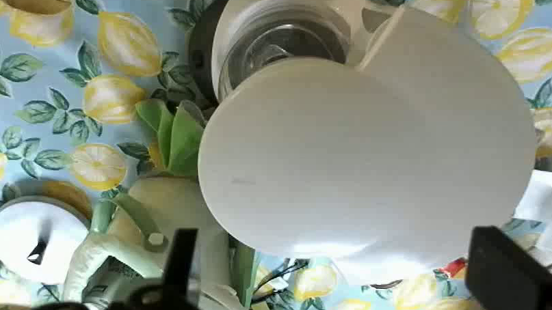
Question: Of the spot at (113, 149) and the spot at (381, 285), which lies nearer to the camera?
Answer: The spot at (113, 149).

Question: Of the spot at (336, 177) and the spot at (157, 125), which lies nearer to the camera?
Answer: The spot at (336, 177).

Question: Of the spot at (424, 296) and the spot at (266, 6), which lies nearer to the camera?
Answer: The spot at (266, 6).

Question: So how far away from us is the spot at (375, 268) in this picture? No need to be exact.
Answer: ~15 inches.

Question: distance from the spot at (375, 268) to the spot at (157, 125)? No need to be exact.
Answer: ~14 inches.

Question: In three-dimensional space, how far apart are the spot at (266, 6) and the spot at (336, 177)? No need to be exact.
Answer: ~11 inches.

